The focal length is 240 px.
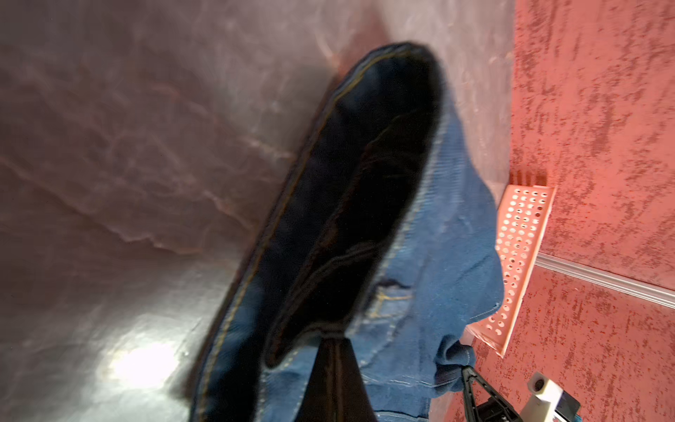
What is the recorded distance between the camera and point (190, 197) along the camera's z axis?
8.3 cm

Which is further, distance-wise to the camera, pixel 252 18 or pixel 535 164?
pixel 535 164

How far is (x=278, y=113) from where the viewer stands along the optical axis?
3.92 inches

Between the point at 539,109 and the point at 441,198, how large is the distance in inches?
18.65

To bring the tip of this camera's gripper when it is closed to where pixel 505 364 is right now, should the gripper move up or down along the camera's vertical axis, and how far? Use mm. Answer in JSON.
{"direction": "down", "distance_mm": 394}

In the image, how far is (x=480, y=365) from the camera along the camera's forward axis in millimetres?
755

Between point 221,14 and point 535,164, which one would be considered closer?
point 221,14

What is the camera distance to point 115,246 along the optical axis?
0.071m

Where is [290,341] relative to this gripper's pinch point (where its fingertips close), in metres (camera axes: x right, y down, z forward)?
(-0.018, 0.003, 0.009)

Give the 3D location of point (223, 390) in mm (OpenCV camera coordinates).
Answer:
(-48, 73, 102)

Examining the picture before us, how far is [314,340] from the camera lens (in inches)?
3.66

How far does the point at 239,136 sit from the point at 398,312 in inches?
3.61

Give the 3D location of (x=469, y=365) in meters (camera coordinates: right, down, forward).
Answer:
(0.214, 0.233, 0.377)

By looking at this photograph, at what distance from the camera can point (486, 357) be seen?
29.79 inches

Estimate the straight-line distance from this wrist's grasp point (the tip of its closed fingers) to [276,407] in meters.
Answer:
0.042

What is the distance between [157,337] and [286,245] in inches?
2.21

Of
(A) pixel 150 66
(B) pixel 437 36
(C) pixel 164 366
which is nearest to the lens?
(A) pixel 150 66

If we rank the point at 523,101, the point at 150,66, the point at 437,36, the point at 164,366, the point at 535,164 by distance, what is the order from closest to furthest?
the point at 150,66, the point at 164,366, the point at 437,36, the point at 523,101, the point at 535,164

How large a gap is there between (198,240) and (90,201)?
31 mm

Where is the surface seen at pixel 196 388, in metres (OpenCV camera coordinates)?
(-0.057, 0.068, 0.097)

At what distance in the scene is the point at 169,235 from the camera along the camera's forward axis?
81 mm

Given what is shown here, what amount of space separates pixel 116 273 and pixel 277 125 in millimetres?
73

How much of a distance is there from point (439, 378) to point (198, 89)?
1.380 ft

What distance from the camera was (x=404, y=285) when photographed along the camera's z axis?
9.7 centimetres

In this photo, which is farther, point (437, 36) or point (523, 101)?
point (523, 101)

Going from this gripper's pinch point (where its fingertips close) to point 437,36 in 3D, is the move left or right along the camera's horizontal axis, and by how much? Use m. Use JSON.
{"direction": "right", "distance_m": 0.078}

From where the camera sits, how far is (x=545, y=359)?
690 millimetres
